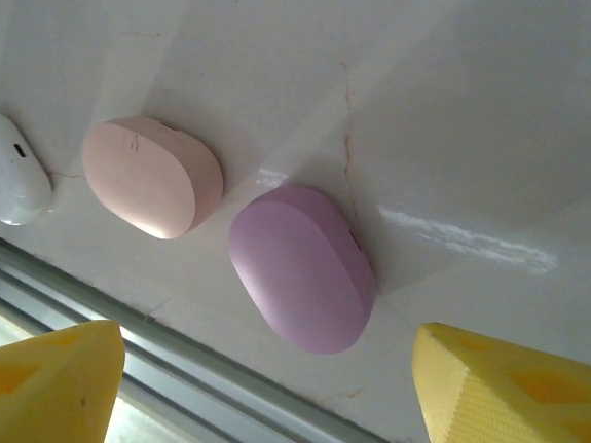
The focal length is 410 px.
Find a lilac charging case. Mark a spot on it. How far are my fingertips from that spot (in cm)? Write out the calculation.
Where the fingertips would meet: at (267, 340), depth ≈ 9.4 cm
Lilac charging case: at (303, 268), depth ≈ 13.2 cm
Ahead = object depth - fingertip depth = 13.2 - 9.4 = 3.8 cm
Right of the fingertips ≈ 1.2 cm
Down from the fingertips ≈ -1.0 cm
Distance = √(ahead² + right² + down²) = √(3.8² + 1.2² + (-1.0)²) = 4.1 cm
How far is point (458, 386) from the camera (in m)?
0.073
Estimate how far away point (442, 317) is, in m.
0.140
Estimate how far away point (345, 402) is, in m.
0.174
